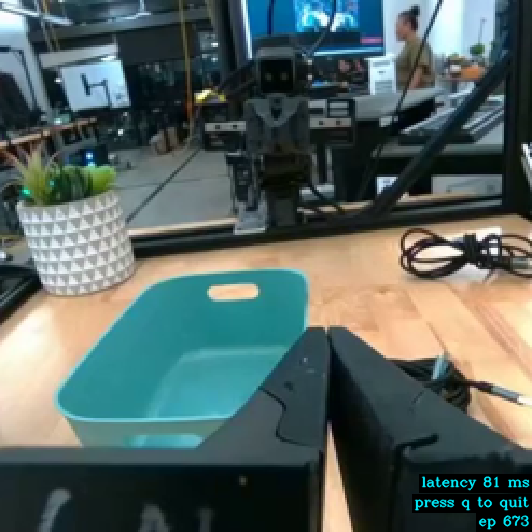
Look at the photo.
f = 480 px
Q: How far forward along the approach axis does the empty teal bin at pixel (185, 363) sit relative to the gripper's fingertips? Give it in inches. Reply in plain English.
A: 11.6 in forward.
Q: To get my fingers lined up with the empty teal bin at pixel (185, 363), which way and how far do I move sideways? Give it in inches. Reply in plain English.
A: 3.9 in left or so.
